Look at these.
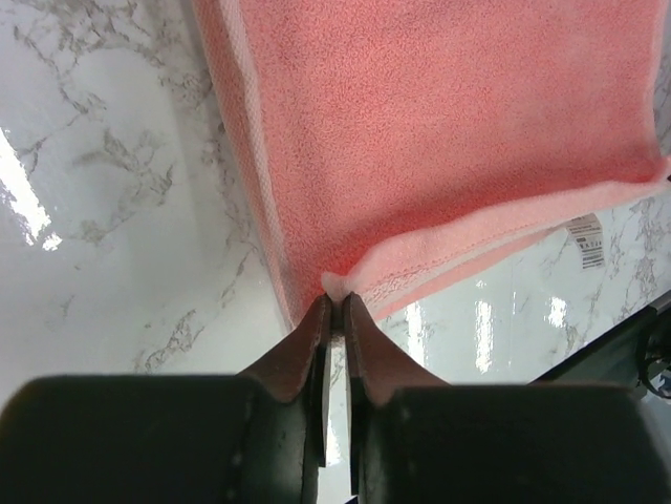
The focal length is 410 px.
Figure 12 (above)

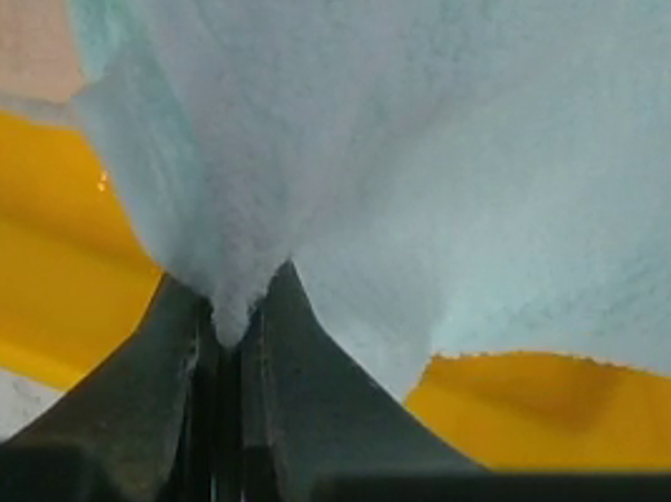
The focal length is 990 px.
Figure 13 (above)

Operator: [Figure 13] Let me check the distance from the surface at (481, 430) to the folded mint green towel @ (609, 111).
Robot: About 200 mm, straight-line.
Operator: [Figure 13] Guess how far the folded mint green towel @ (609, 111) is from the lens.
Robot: Roughly 182 mm.
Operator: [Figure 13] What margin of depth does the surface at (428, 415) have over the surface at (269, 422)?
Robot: Roughly 275 mm.
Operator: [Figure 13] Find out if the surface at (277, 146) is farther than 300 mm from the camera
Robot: No
